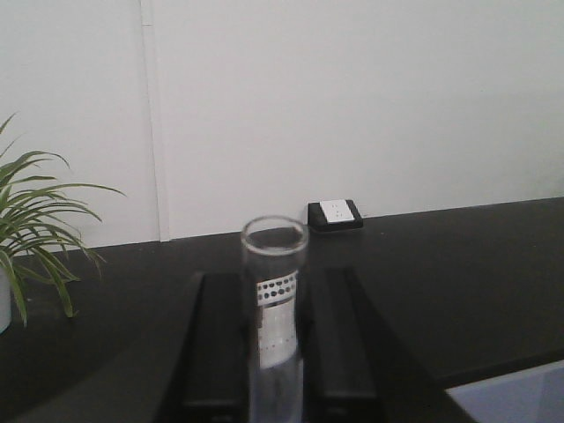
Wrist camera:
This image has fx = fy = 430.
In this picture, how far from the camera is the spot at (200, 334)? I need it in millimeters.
93
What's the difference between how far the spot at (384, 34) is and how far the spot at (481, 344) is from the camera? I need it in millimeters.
557
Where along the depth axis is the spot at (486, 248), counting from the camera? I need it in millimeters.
1131
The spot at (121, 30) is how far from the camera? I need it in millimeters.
1074
